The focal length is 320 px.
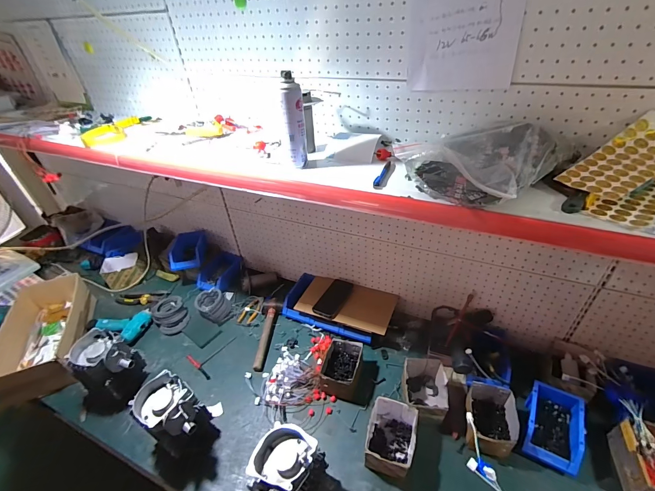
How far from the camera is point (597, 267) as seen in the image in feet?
2.525

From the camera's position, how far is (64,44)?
117.3 centimetres

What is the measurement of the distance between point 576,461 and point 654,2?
0.916 meters

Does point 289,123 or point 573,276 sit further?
point 573,276

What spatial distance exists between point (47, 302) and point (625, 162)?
1716mm

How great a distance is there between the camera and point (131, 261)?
4.641 feet

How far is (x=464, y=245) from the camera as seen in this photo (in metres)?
0.900

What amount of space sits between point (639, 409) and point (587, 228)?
0.600 meters

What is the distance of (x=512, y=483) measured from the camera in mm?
727

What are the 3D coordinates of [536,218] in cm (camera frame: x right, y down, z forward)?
(32.5, -4.2, 49.0)

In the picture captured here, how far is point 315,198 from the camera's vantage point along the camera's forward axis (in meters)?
0.690

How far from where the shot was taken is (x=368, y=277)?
3.744 feet

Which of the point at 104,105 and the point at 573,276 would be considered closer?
the point at 573,276

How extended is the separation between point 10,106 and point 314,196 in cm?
145.9

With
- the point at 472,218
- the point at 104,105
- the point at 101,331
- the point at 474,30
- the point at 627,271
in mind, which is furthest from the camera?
the point at 104,105

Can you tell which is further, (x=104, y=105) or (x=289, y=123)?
(x=104, y=105)

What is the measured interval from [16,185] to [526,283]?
2659 mm

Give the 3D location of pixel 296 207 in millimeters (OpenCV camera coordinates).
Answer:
(-104, -128, 1099)

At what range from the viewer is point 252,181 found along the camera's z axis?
0.738 metres

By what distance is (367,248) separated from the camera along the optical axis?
1.066 meters

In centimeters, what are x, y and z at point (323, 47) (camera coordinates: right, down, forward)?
(-0.7, -46.8, 77.3)

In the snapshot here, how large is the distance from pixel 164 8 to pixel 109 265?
0.983 m

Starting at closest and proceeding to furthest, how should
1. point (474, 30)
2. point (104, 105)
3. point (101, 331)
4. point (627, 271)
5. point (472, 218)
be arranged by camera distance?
point (472, 218) < point (474, 30) < point (627, 271) < point (101, 331) < point (104, 105)
